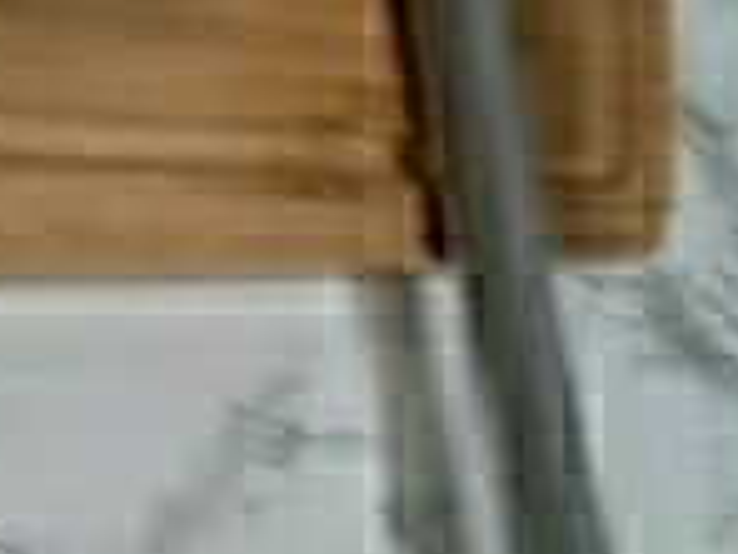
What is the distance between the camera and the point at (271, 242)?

24.3 centimetres.

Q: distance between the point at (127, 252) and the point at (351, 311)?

6.8 centimetres.

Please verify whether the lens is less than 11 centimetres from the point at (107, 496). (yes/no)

No.

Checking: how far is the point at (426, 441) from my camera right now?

29.0 centimetres.

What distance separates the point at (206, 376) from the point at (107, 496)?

2.8 centimetres.

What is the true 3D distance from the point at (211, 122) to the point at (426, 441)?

8.2 centimetres.

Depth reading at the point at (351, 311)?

28.1 centimetres.

